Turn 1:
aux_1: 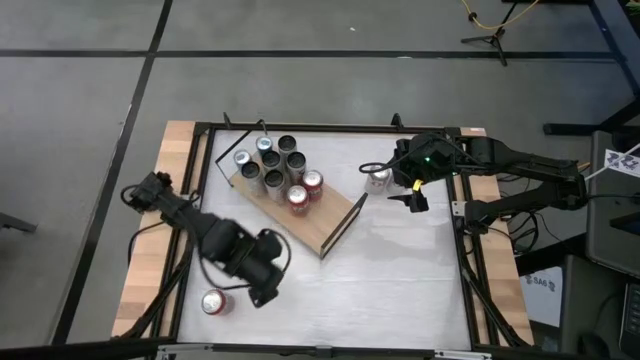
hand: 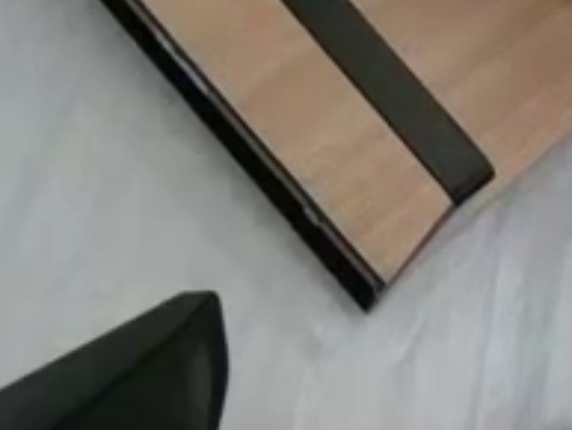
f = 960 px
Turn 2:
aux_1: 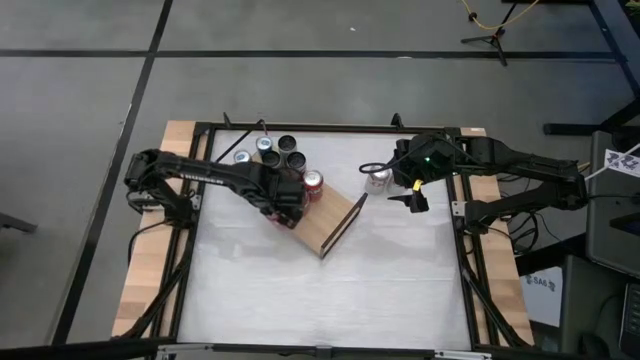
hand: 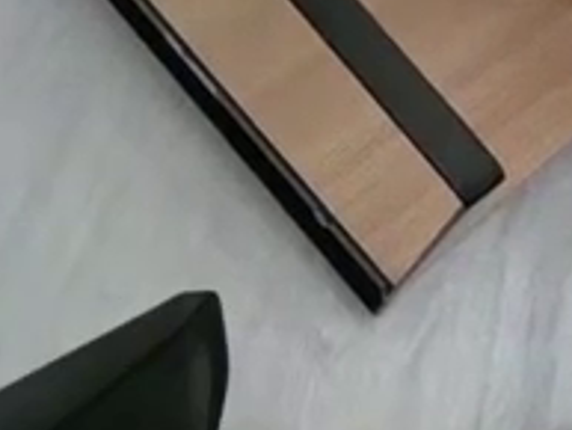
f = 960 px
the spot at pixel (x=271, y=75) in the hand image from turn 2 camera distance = 33cm.
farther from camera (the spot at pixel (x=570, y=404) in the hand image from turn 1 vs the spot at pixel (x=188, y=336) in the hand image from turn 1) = The spot at pixel (x=570, y=404) in the hand image from turn 1.
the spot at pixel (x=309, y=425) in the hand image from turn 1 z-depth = 35cm.
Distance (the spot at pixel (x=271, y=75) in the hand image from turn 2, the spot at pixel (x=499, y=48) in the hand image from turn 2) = 8cm.
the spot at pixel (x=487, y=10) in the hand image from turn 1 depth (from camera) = 34cm.
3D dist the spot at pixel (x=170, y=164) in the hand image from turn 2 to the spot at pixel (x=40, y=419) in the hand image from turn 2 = 29cm.
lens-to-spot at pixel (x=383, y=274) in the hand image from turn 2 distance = 32cm.
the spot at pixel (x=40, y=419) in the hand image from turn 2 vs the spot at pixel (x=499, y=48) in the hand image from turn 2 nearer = The spot at pixel (x=40, y=419) in the hand image from turn 2.
